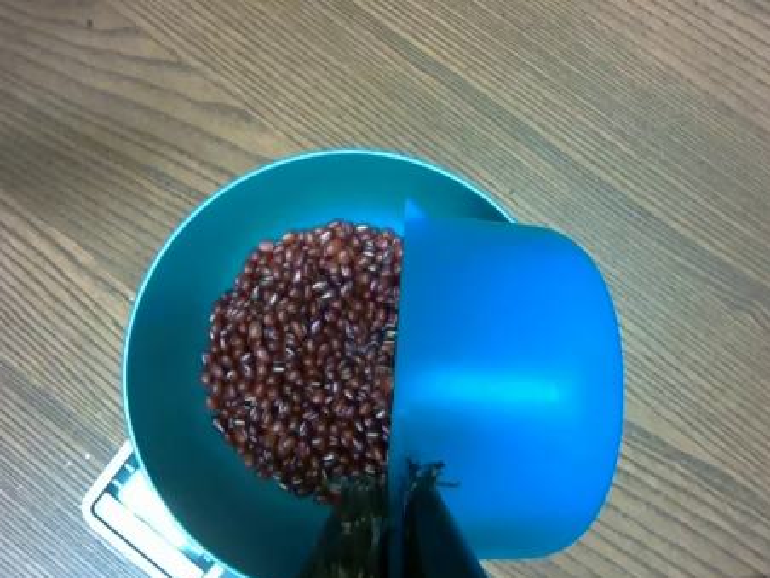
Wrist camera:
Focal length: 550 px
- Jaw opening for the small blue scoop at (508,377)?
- Roughly 4.4 centimetres
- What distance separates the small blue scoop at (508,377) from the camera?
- Roughly 10.1 centimetres
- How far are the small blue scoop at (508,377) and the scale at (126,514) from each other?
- Roughly 25.8 centimetres
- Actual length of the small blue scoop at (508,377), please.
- Roughly 7.0 centimetres
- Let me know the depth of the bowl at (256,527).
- Roughly 22.3 centimetres
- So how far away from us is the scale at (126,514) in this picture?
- Roughly 28.0 centimetres
